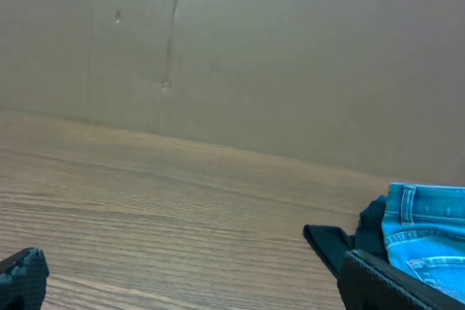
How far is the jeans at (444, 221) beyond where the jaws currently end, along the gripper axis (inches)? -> roughly 9.2 inches
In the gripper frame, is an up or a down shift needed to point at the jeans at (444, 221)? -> down
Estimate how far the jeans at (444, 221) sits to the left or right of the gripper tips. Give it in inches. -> right: 11.8 inches
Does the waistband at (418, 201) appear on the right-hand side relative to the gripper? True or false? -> true
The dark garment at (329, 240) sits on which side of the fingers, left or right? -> right
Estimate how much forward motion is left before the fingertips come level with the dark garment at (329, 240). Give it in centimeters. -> roughly 24.5 centimeters
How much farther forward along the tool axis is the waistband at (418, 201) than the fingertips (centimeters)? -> roughly 24.7 centimeters
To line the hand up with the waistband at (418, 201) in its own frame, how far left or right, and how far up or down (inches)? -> right: 10.7 inches / down: 5.6 inches
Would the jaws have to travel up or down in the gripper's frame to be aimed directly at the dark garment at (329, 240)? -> down
